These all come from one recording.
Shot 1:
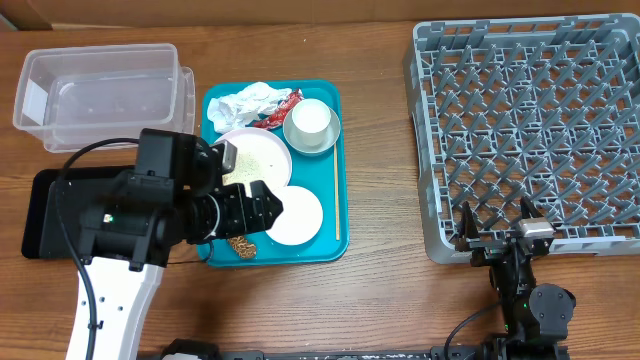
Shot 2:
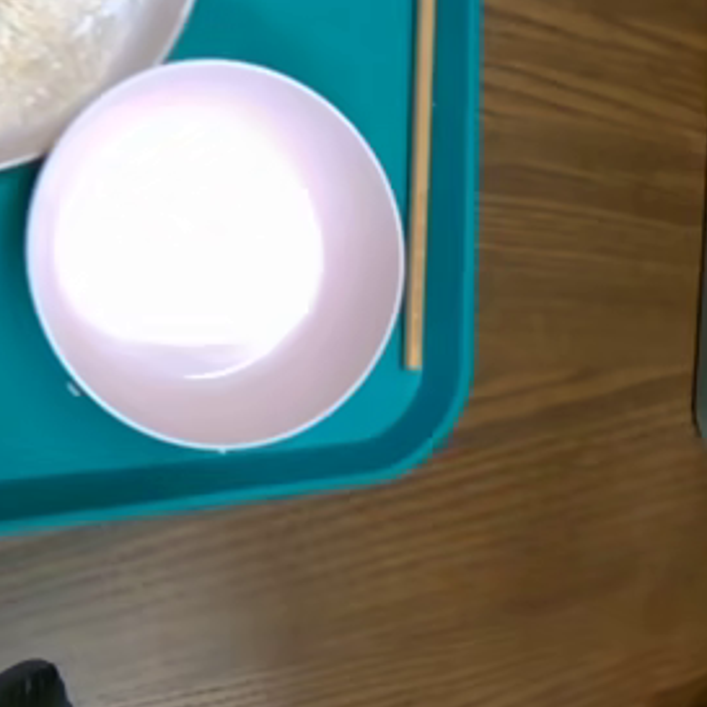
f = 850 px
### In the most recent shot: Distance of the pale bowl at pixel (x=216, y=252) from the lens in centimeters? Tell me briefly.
It's 29.2 cm away.

